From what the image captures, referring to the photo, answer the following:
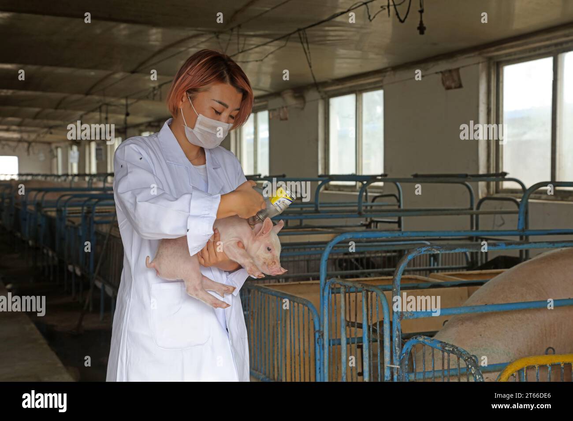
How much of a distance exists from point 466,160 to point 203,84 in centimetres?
674

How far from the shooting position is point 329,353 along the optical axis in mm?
2924

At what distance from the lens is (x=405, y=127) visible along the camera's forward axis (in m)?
8.79

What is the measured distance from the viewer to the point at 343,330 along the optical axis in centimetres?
260

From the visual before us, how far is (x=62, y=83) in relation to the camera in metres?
11.3

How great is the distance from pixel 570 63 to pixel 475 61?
1262mm

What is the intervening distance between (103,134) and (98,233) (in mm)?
13103

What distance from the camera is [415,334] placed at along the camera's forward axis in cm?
300

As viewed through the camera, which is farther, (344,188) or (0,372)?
(344,188)

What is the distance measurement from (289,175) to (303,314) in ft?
30.4

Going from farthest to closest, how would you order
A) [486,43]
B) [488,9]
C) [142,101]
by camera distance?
[142,101] > [486,43] > [488,9]

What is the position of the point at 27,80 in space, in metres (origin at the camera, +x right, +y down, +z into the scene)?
(-4.55, -2.29, 10.91)

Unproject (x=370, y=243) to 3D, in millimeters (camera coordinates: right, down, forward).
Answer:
(524, 205, 3879)

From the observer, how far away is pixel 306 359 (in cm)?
285

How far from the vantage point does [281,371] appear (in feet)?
9.73

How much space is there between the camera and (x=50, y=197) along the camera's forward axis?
11.9m

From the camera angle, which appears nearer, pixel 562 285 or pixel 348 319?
pixel 562 285

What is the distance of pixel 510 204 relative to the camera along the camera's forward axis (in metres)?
7.14

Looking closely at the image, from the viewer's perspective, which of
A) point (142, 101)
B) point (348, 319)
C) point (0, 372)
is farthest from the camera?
point (142, 101)

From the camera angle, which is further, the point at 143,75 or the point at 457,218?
the point at 143,75

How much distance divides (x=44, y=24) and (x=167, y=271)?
20.6 ft

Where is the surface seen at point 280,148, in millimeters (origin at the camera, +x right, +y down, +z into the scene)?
(-106, -1200, 11953)
